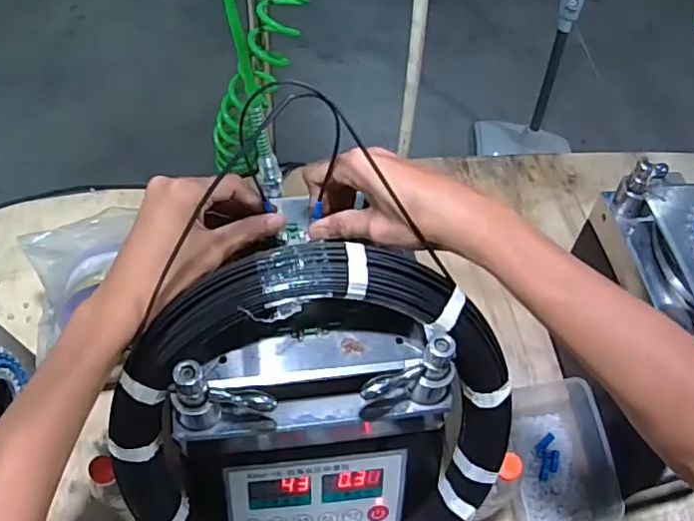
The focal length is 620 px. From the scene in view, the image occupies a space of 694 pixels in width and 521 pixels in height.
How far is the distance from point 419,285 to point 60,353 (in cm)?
24.6

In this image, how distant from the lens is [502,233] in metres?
0.40

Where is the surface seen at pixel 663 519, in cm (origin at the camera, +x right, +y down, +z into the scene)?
(41.0, 29.4, 63.7)

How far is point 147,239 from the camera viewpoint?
39.9 centimetres

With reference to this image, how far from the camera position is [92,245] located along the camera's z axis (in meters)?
0.63

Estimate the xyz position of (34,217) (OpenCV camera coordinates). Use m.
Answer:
(-0.462, -0.073, 0.833)

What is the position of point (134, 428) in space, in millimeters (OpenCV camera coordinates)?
(-151, 121, 410)

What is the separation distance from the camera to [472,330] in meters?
0.45

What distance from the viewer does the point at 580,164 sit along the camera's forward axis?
0.98 meters

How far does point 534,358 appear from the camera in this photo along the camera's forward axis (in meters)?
0.76

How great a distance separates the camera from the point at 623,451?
0.59 m

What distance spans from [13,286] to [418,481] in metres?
0.60

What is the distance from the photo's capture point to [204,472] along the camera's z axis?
1.570 ft

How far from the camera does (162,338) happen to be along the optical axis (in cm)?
39.6
